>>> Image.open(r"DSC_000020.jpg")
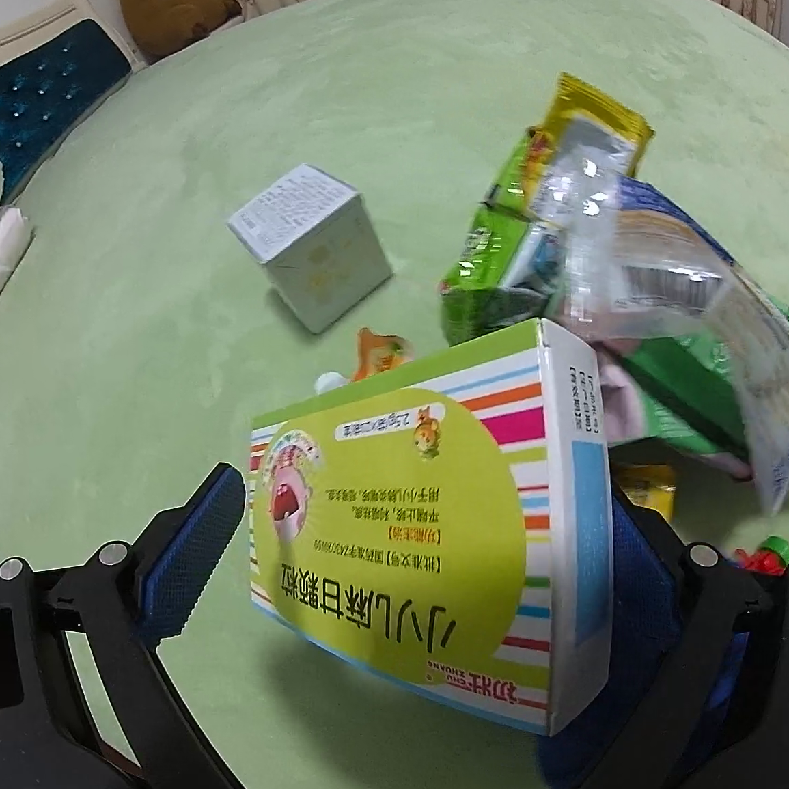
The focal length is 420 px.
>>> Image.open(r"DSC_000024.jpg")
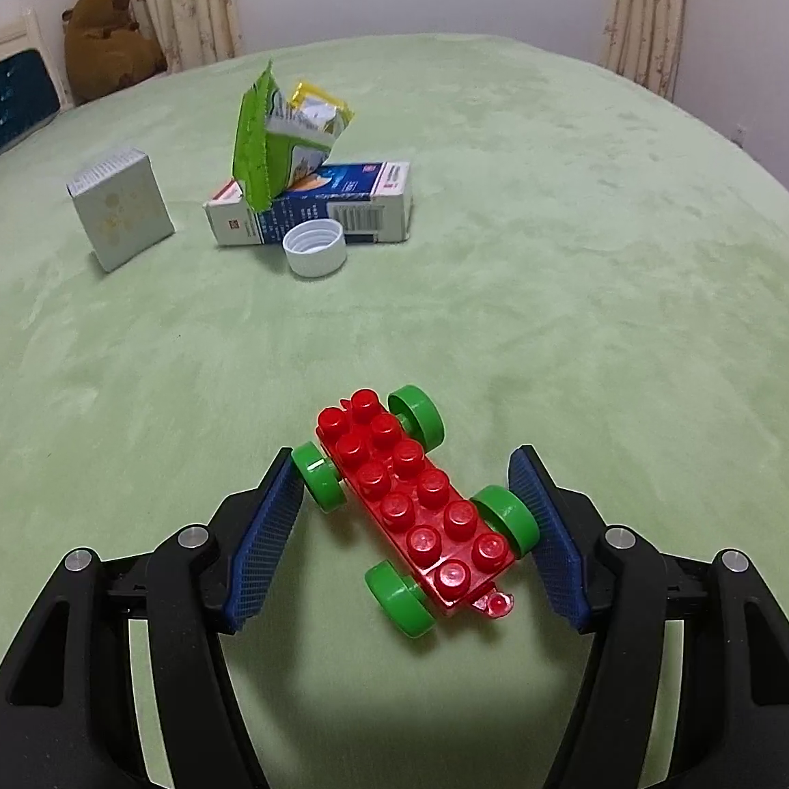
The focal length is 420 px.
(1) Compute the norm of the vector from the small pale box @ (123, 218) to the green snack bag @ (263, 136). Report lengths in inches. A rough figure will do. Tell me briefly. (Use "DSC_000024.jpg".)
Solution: The distance from the small pale box @ (123, 218) to the green snack bag @ (263, 136) is 5 inches.
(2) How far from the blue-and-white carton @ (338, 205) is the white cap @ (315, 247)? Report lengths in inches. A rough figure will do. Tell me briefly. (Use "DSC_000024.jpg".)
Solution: Going straight from the white cap @ (315, 247) to the blue-and-white carton @ (338, 205) covers 1 inch.
